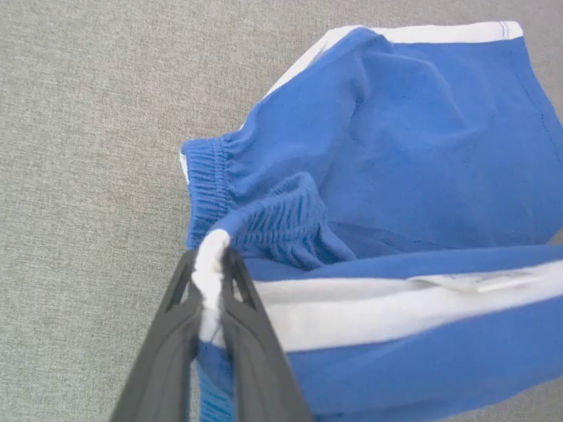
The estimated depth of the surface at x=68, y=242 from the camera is 15 centimeters.
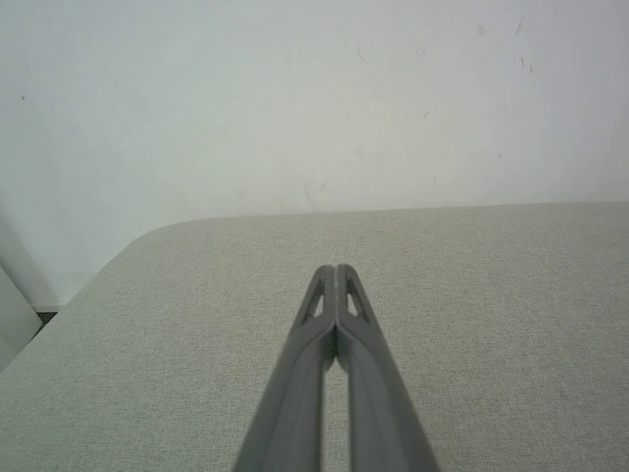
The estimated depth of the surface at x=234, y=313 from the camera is 34 centimeters.
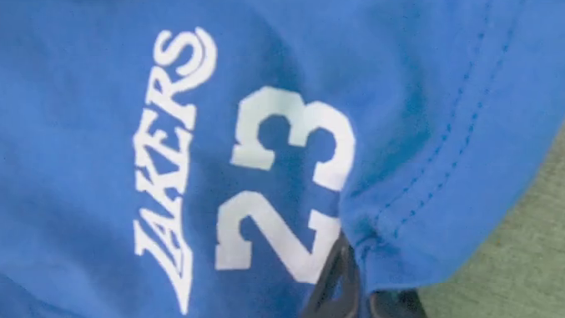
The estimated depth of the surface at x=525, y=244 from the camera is 8 centimeters.
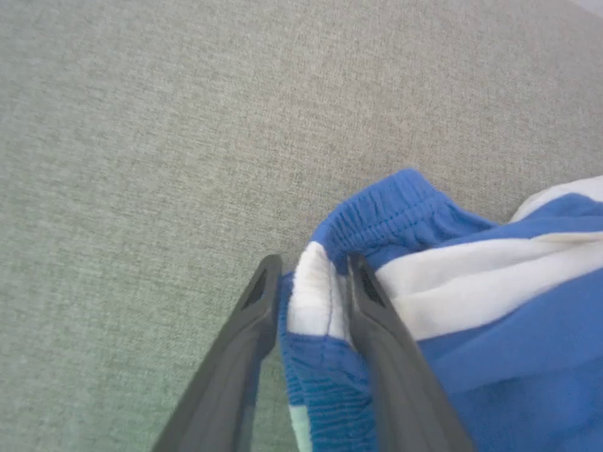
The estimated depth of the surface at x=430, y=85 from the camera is 15 centimeters.
